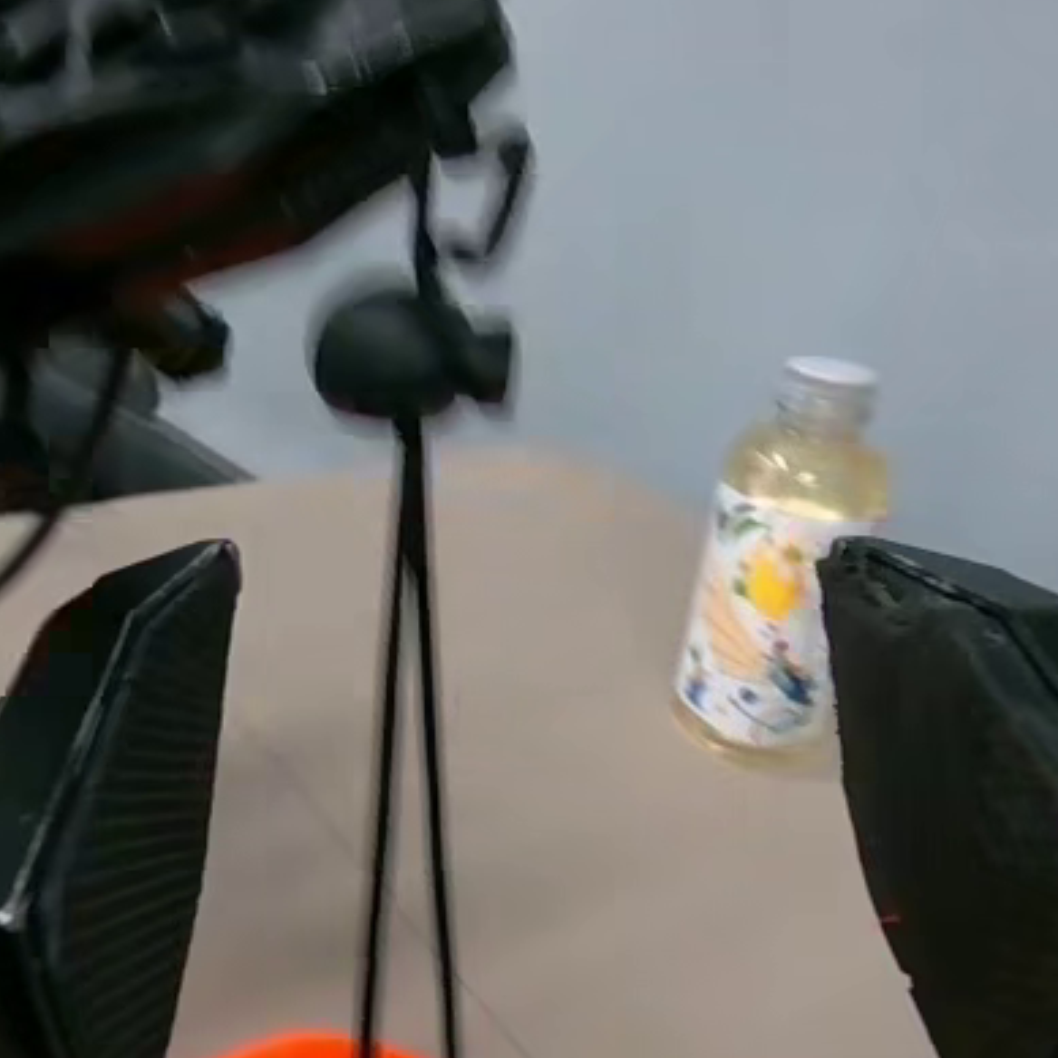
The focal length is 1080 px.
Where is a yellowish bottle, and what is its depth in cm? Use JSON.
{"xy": [806, 485], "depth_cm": 43.1}
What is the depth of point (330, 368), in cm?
10.8
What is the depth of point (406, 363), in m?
0.107
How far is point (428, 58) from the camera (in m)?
0.100
